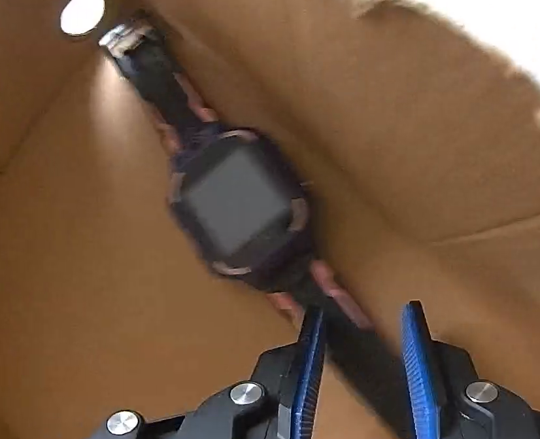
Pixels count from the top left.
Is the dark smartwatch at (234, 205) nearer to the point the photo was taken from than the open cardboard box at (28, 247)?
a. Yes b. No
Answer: a.
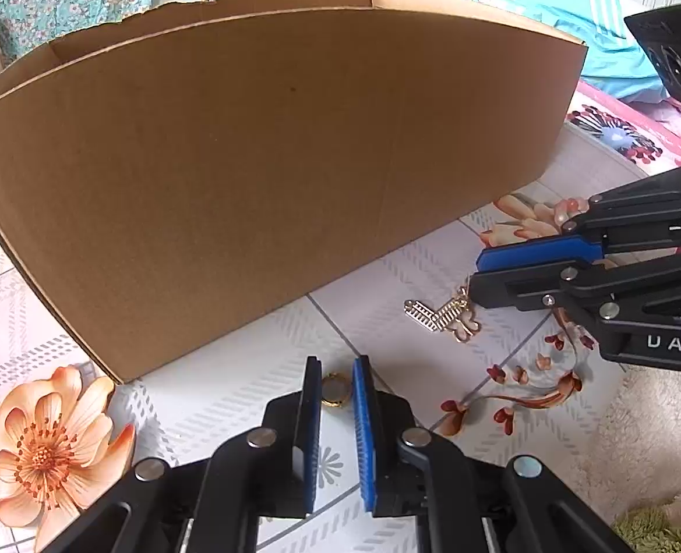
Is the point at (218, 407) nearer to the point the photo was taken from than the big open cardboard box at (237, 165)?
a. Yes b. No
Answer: b.
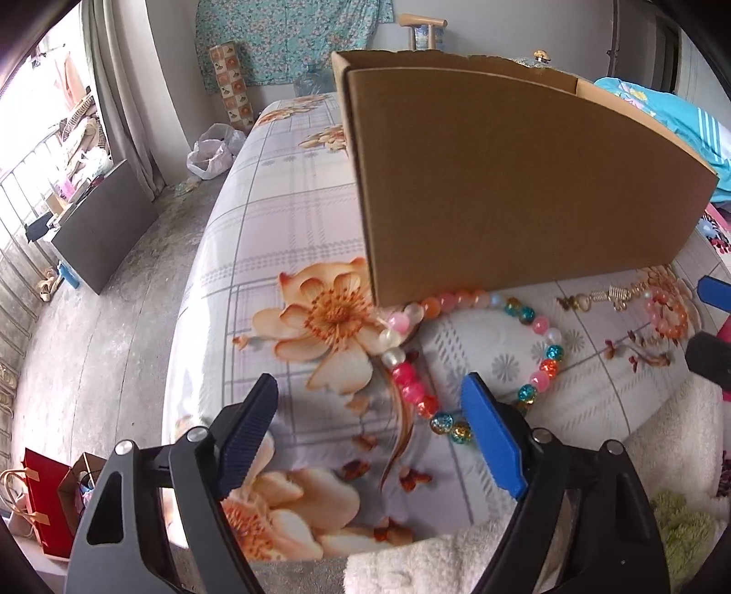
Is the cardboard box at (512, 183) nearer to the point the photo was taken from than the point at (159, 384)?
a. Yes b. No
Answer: a.
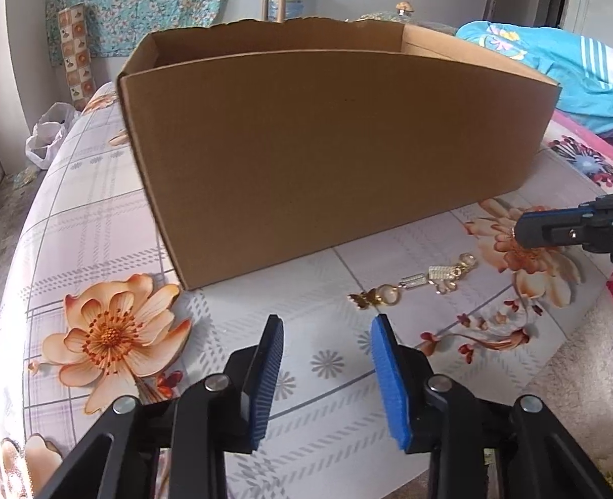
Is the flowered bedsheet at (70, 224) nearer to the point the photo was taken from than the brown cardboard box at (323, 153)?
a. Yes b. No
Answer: b.
